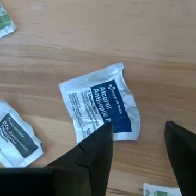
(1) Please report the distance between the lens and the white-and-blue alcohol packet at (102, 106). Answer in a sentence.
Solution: The photo places the white-and-blue alcohol packet at (102, 106) at a depth of 111 mm.
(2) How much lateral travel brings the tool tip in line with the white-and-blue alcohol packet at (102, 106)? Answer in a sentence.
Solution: To line the gripper up with the white-and-blue alcohol packet at (102, 106), it needs to move 24 mm left.
